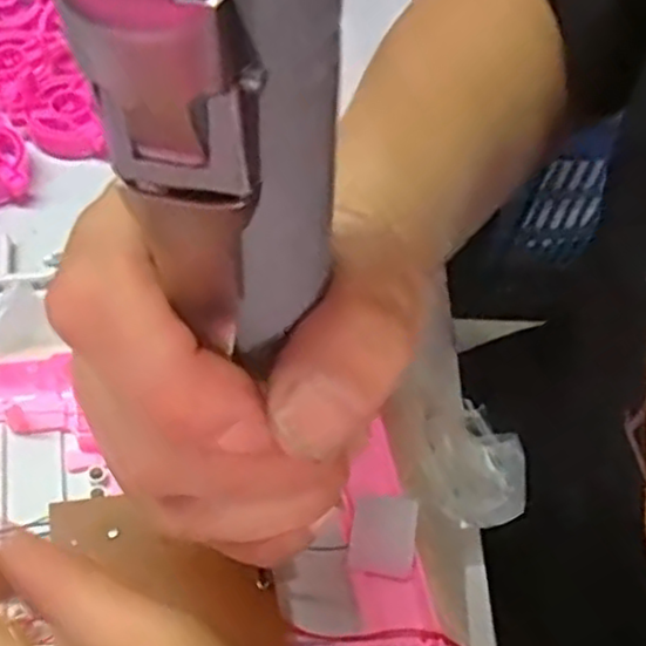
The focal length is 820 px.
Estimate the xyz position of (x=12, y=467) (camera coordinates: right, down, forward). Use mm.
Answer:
(-113, 52, 285)

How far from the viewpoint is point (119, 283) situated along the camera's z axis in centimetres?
13.5

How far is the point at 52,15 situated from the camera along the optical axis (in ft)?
1.604

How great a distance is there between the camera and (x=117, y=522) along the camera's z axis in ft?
0.879

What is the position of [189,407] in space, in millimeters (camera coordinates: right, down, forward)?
(-23, 14, 137)

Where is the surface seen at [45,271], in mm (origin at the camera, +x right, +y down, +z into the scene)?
(-131, -24, 380)

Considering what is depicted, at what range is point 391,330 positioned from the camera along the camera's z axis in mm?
148

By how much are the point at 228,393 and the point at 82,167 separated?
32.2cm

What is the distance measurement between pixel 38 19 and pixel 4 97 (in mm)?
69

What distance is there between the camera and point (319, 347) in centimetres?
14.6

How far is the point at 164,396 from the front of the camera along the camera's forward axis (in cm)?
13.6

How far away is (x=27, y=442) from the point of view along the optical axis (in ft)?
0.960

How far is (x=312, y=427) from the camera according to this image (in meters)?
0.141

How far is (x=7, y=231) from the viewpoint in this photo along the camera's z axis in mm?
393
